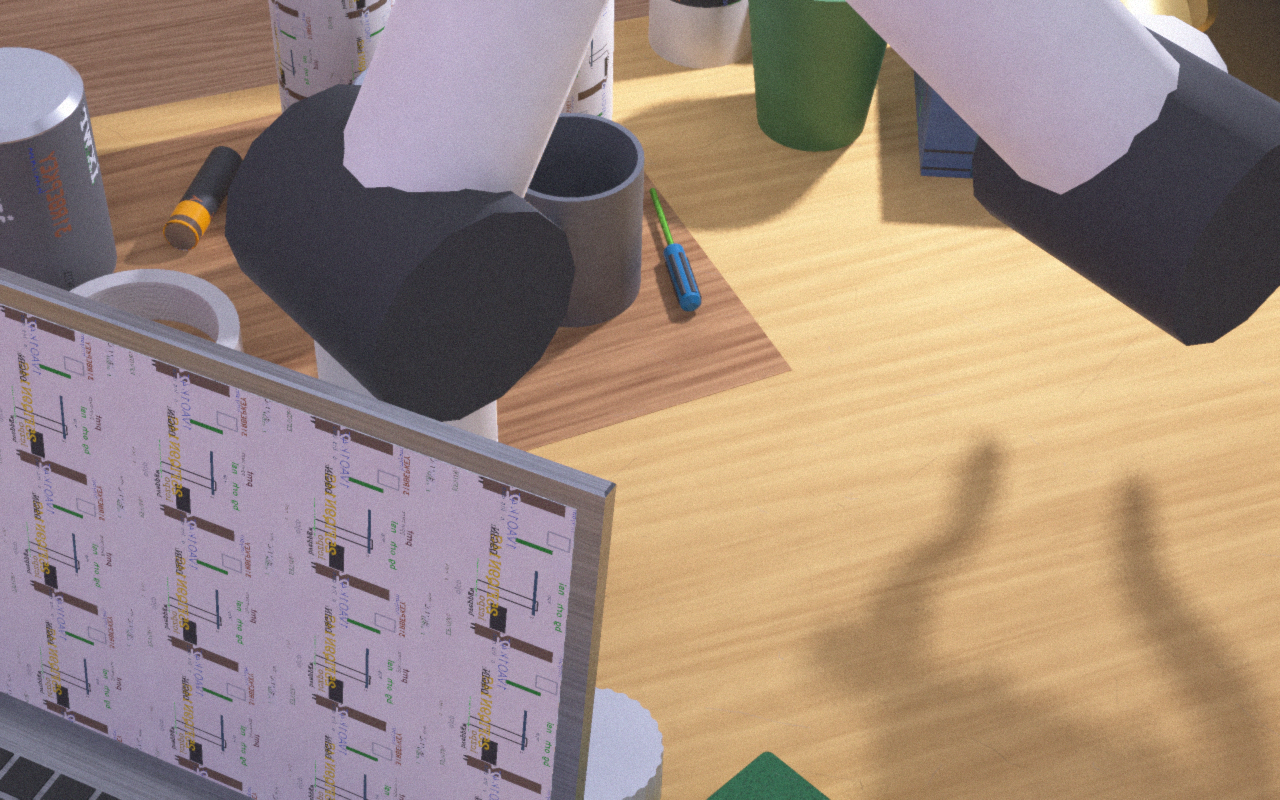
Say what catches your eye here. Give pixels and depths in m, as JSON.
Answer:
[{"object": "screwdriver", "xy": [677, 265], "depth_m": 1.015}]

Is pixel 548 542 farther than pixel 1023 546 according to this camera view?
No

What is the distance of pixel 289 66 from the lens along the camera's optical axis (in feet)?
3.376

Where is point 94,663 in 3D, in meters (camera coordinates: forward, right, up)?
(0.768, -0.204, -0.099)

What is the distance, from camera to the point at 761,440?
94.3cm

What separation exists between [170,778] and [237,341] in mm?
237

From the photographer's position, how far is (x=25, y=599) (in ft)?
2.512

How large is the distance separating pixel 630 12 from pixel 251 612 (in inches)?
75.18

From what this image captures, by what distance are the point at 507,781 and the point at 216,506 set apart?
0.447 feet

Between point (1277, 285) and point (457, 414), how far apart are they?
11.89 inches

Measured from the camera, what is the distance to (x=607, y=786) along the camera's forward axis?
30.11 inches

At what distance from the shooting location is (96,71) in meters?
2.422

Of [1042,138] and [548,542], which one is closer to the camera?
[548,542]

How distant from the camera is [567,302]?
0.742 meters

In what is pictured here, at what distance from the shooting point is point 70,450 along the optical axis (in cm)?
71.2

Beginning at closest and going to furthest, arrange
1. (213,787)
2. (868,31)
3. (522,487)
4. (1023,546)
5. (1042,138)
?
(522,487) → (1042,138) → (213,787) → (1023,546) → (868,31)

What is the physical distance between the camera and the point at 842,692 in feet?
2.749

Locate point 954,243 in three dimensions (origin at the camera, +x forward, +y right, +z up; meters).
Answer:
(1.050, 0.161, 0.080)
